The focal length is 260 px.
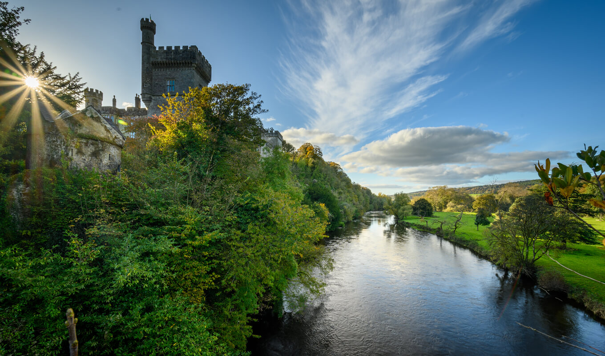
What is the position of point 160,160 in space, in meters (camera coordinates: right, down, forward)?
(-7.88, -0.98, 14.41)

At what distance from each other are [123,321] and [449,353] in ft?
49.1

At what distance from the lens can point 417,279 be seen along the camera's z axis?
2297 centimetres

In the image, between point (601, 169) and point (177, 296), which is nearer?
point (601, 169)

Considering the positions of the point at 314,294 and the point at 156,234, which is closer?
the point at 156,234

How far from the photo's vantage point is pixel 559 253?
846 inches

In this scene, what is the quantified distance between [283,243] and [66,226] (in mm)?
8806

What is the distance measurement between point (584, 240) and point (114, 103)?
62297 millimetres

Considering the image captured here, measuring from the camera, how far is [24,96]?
14.5 m

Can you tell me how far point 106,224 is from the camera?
999 centimetres

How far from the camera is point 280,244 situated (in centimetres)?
1327

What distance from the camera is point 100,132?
1427 centimetres

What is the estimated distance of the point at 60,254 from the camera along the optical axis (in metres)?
9.05

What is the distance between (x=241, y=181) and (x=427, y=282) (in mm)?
18109

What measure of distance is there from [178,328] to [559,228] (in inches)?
1067

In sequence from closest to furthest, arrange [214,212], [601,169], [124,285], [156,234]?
[601,169], [124,285], [156,234], [214,212]

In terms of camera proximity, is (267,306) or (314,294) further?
(314,294)

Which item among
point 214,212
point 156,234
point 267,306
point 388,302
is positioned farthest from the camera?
point 388,302

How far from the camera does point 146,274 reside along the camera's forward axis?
25.7ft

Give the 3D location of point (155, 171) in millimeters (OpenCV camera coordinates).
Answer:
(-7387, -346, 13016)

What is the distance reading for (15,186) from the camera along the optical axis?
1038 centimetres

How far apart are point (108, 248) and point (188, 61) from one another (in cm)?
2828

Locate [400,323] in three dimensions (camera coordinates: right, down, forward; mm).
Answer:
(6076, 8998, 16047)
